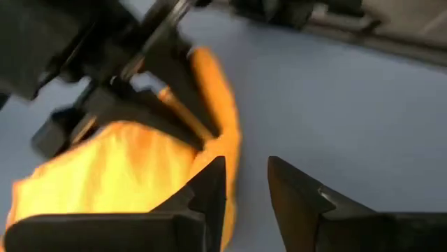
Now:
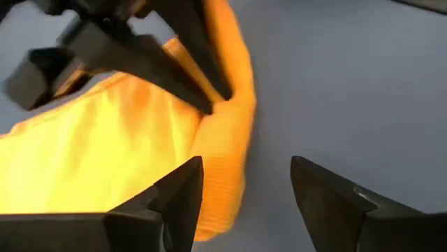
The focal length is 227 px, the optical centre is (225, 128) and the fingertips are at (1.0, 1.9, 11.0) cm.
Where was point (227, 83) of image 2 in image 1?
[215, 123]
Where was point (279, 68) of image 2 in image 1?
[261, 109]
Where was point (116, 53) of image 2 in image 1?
[121, 109]
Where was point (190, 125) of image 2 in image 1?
[186, 161]
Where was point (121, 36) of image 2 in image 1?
[125, 95]
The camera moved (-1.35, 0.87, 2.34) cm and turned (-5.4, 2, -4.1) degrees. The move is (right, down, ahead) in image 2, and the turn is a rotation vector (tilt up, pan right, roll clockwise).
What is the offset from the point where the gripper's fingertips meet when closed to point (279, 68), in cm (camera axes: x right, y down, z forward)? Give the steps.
Match in image 1: (261, 109)
Lens distortion: small
With the camera's turn undone = (261, 109) rotated by (5.4, -2, 4.1) degrees = (255, 90)
Disparity in x = 255 - 279 = -24 px
Pixels from centre = 255 - 225 = 30 px
Depth = (focal length * move right - pixels from centre * move ahead) / disparity = (227 * (-1.35) - 30 * 2.34) / (-24) = (-306.45 - 70.2) / (-24) = -376.65 / (-24) = 15.7 cm
Right of the camera = (x - centre x) * depth / focal length = (279 - 225) * 15.7 / 227 = 3.7 cm
Down from the camera = (y - centre y) * depth / focal length = (68 - 128) * 15.7 / 227 = -4.1 cm
Offset = (right, down, depth) - fingertips = (3.7, -4.1, 15.7) - (1.0, 1.9, 11.0) = (2.7, -6.0, 4.7) cm
Is that point where the fingertips would close? no
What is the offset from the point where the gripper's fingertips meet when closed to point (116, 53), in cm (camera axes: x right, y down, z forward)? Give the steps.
Match in image 1: (121, 109)
Lens distortion: small
With the camera's turn undone = (121, 109) rotated by (5.4, -2, 4.1) degrees = (112, 79)
Disparity in y = 79 - 53 = 26 px
Pixels from centre = 79 - 128 = -49 px
Depth = (focal length * move down - pixels from centre * move ahead) / disparity = (227 * 0.87 - (-49) * 2.34) / 26 = (197.49 - (-114.66)) / 26 = 312.15 / 26 = 12.0 cm
Right of the camera = (x - centre x) * depth / focal length = (116 - 225) * 12.0 / 227 = -5.8 cm
Down from the camera = (y - centre y) * depth / focal length = (53 - 128) * 12.0 / 227 = -4.0 cm
Offset = (right, down, depth) - fingertips = (-5.8, -4.0, 12.0) - (1.0, 1.9, 11.0) = (-6.8, -5.9, 1.0) cm
Is that point where the fingertips would close? no
